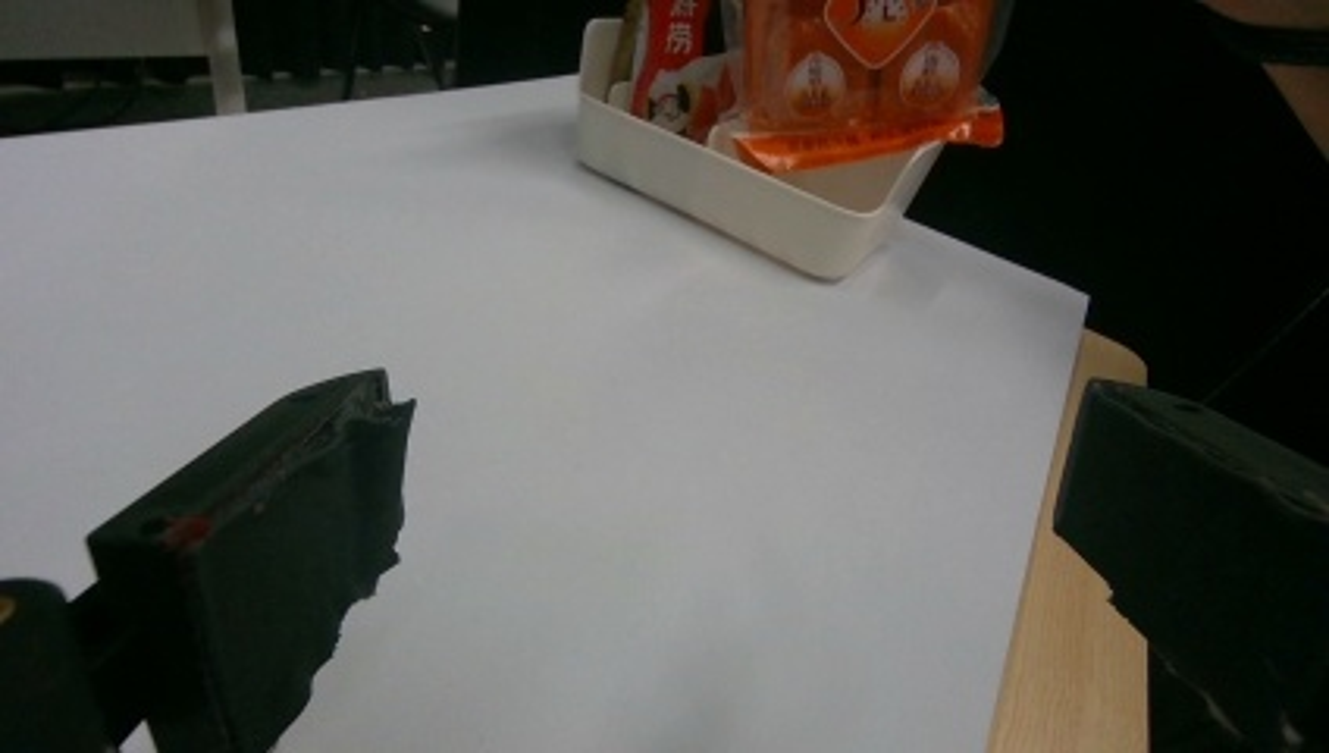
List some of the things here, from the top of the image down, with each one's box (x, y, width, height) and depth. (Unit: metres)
1. orange snack package: [733, 0, 270, 173], 0.388 m
2. red snack package: [630, 0, 107, 141], 0.440 m
3. white plastic basket: [577, 19, 363, 260], 0.398 m

